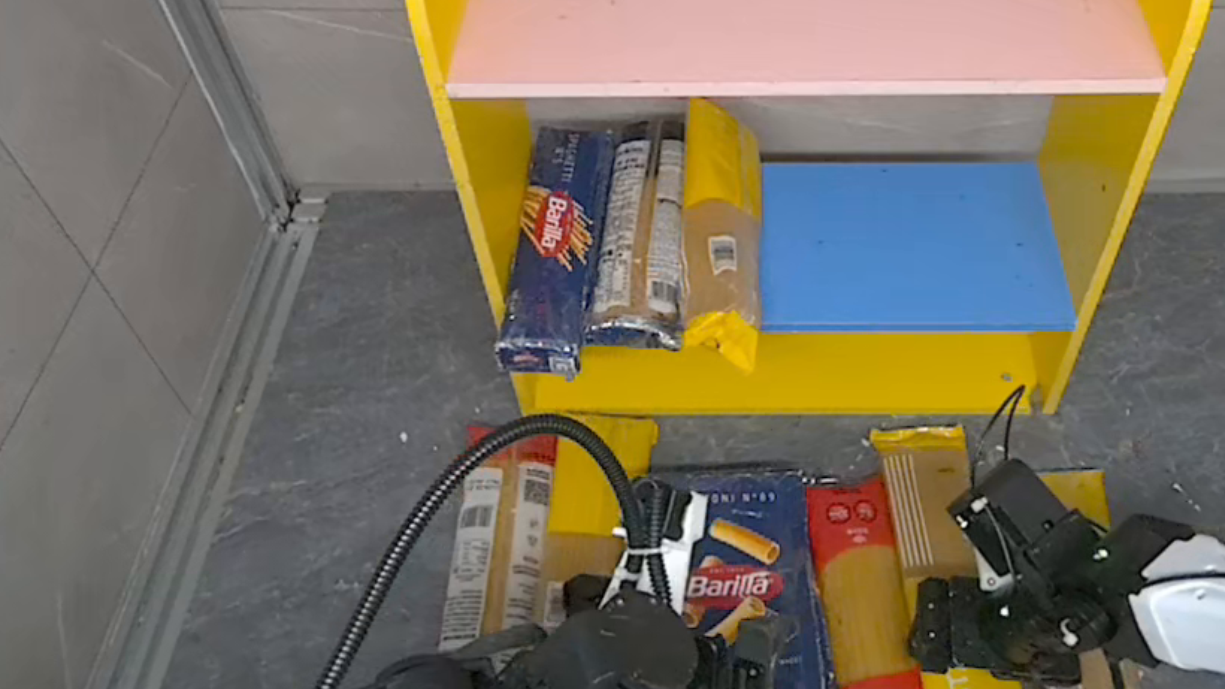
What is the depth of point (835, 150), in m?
1.206
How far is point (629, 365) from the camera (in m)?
0.899
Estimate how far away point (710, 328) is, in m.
0.878
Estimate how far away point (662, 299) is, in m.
0.911
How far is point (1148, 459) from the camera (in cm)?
101.4
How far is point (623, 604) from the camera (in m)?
0.541
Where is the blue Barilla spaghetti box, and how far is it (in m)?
(550, 284), 0.914 m
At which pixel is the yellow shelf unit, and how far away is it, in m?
(994, 84), 0.732 m
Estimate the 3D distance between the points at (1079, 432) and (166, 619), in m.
0.834
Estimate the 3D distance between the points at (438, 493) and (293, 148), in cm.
83.5
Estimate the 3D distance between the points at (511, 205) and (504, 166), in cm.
4.7
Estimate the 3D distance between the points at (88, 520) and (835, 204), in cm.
69.6
